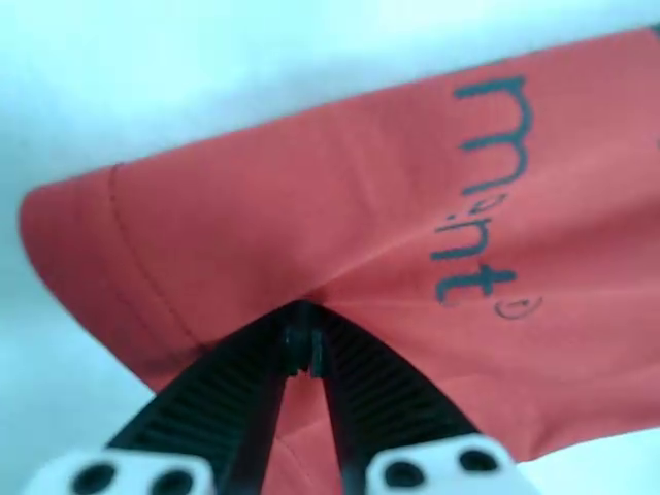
### What's the depth of the spot at pixel [325, 340] in this frame in centimeters?
11.4 centimeters

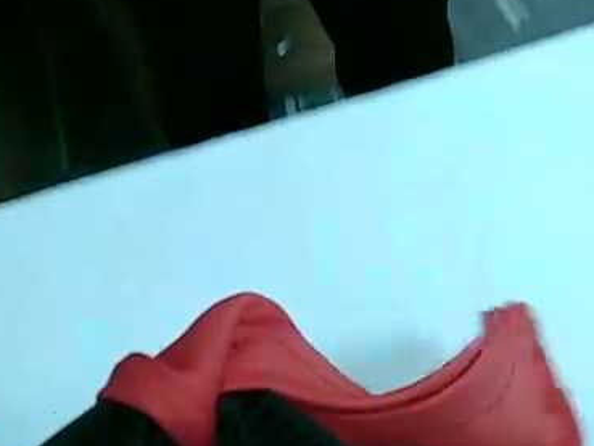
### What's the depth of the spot at pixel [44, 37] in this frame in centimeters?
172.0 centimeters

